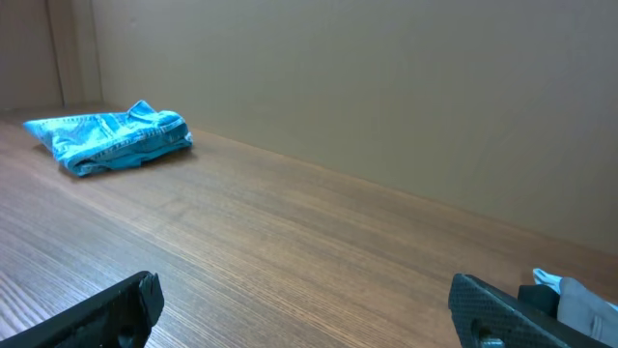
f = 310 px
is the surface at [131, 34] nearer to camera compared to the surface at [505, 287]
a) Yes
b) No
b)
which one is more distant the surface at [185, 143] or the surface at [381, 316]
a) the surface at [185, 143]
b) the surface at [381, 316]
a)
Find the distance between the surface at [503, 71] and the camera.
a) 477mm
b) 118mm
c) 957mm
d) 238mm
a)
